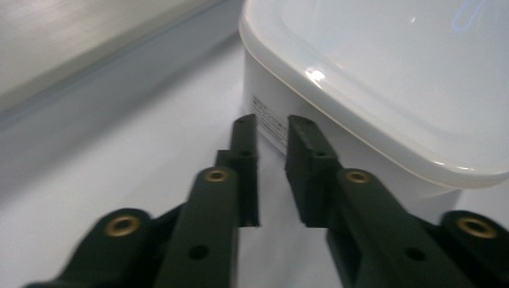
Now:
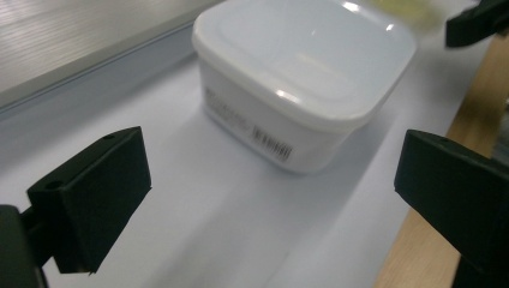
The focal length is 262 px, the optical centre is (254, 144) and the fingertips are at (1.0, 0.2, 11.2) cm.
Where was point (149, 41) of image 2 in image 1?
[175, 22]
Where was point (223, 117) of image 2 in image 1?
[276, 135]
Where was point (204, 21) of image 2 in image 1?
[257, 6]
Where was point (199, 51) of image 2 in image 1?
[250, 48]
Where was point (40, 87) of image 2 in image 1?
[41, 88]
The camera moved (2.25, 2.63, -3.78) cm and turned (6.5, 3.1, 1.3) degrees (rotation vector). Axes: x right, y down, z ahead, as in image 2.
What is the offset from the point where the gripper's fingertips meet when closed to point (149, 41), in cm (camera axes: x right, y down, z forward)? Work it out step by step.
Same point in image 1: (175, 22)
Lens distortion: small
Without the rotation = (175, 22) rotated by (-6.5, -3.1, -1.3) degrees = (161, 57)
Disparity in y = 57 - 41 = 16 px
Pixels from centre = 57 - 144 = -87 px
Depth = (focal length × move down - pixels from centre × move ahead) / disparity = (262 × 2.63 - (-87) × (-3.78)) / 16 = (689.06 - 328.86) / 16 = 360.2 / 16 = 22.5 cm
Right of the camera = (x - centre x) × depth / focal length = (149 - 254) × 22.5 / 262 = -9.0 cm
Down from the camera = (y - centre y) × depth / focal length = (41 - 144) × 22.5 / 262 = -8.8 cm
Offset = (right, down, depth) - fingertips = (-9.0, -8.8, 22.5) - (1.0, 0.2, 11.2) = (-10.0, -9.0, 11.3) cm
Between the fingers? no
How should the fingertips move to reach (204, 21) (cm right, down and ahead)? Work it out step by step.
Same point in image 1: (257, 6)
Lens distortion: small
Without the rotation = (257, 6) rotated by (-6.5, -3.1, -1.3) degrees = (240, 42)
Disparity in x = 240 - 204 = 36 px
Pixels from centre = 240 - 254 = -14 px
Depth = (focal length × move right - pixels from centre × move ahead) / disparity = (262 × 2.25 - (-14) × (-3.78)) / 36 = (589.5 - 52.92) / 36 = 536.58 / 36 = 14.9 cm
Right of the camera = (x - centre x) × depth / focal length = (204 - 254) × 14.9 / 262 = -2.8 cm
Down from the camera = (y - centre y) × depth / focal length = (21 - 144) × 14.9 / 262 = -7.0 cm
Offset = (right, down, depth) - fingertips = (-2.8, -7.0, 14.9) - (1.0, 0.2, 11.2) = (-3.8, -7.2, 3.7) cm
Between the fingers? no
